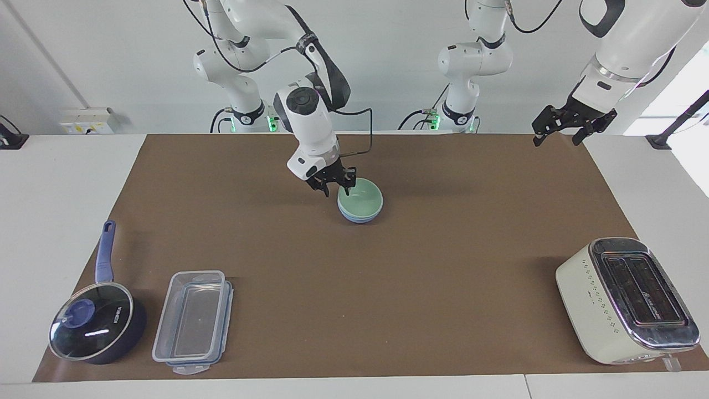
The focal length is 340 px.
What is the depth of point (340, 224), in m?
1.02
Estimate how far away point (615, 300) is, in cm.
72.8
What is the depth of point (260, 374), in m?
0.78
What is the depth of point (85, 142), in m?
1.20
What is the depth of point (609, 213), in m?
1.07
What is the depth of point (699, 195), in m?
1.13
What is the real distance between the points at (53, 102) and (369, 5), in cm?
172.7
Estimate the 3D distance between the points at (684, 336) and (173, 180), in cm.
136.3
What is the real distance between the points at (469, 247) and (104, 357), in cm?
94.0
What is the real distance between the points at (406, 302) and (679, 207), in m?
0.97
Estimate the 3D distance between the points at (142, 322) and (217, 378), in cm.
24.0
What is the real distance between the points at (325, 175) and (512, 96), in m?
1.53
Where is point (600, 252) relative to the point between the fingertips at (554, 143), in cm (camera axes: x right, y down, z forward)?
11.9, 25.0, 2.3
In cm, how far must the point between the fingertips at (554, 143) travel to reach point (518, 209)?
34.9
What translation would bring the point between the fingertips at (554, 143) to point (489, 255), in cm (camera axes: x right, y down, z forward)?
-6.5, 28.6, 20.7
